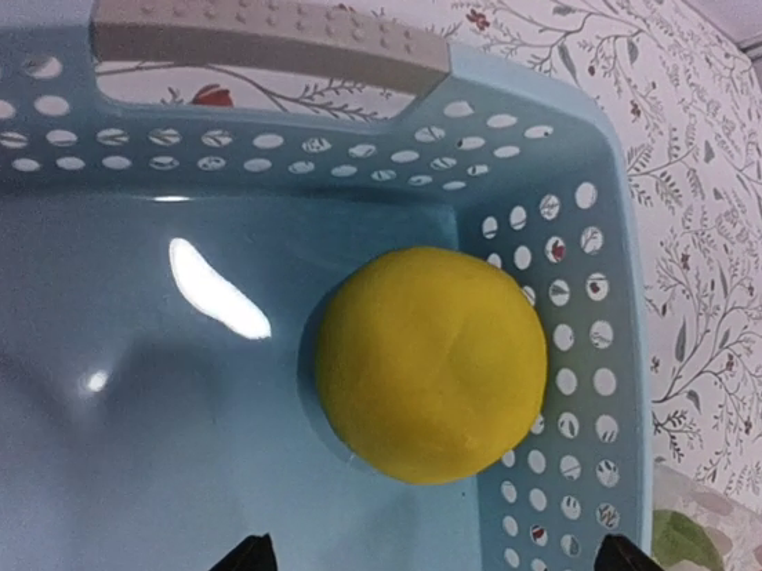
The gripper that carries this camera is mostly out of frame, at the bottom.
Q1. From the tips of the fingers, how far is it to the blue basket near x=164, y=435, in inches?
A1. The gap between the jaw tips and the blue basket is about 3.8 inches.

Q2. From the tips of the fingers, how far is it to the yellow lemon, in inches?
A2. The gap between the jaw tips and the yellow lemon is about 2.1 inches.

